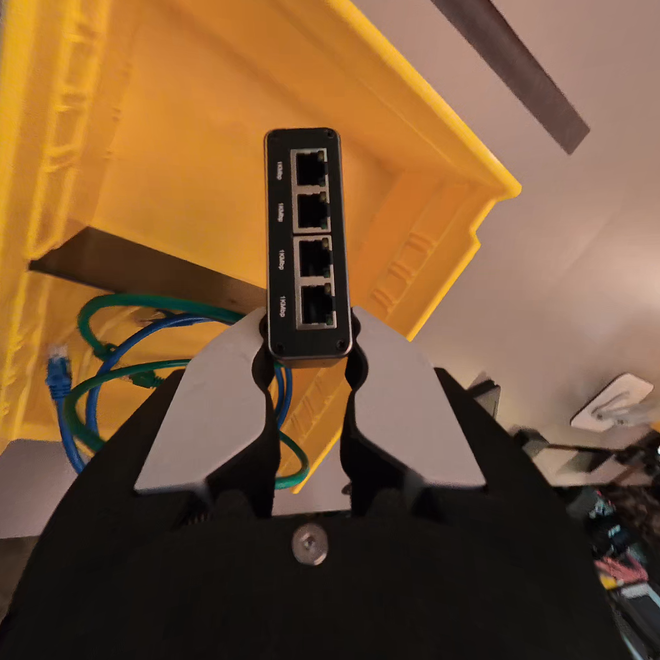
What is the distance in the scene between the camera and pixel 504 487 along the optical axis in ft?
0.211

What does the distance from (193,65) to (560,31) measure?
0.886 feet

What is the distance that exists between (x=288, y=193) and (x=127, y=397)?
0.804 ft

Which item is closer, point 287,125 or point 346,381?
point 287,125

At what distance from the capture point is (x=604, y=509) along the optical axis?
8.475 ft

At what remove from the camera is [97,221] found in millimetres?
193

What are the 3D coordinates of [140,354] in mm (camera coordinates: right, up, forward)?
(-162, -21, 253)

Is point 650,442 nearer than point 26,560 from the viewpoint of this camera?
No

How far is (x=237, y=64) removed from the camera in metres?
0.180

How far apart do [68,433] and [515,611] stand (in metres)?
0.262

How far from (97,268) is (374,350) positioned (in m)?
0.150

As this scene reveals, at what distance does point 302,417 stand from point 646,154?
1.482ft

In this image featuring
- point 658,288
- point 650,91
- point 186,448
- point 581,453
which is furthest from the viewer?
point 581,453

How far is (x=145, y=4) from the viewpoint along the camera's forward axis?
151 mm

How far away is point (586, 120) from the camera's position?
0.294m

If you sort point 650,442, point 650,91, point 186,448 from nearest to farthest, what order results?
point 186,448
point 650,91
point 650,442

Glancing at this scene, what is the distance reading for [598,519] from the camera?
243.4 centimetres

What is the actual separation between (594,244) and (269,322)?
518 millimetres

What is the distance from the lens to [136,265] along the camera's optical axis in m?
0.176

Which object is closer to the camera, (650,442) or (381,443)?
(381,443)

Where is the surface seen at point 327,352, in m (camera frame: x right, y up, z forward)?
(-0.001, -0.007, 0.099)

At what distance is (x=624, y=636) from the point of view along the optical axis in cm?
109.5

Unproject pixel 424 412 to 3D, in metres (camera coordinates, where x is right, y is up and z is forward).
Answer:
(0.024, -0.021, 0.080)
